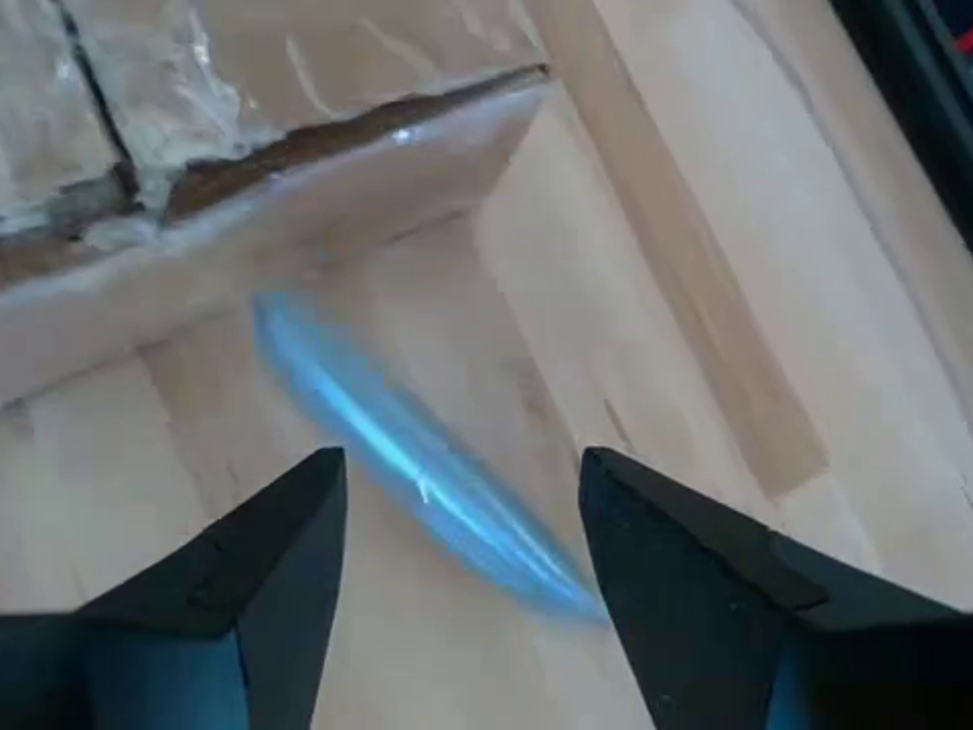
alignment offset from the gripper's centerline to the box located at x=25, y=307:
11 centimeters left / 1 centimeter up
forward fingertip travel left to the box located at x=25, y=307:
6 centimeters
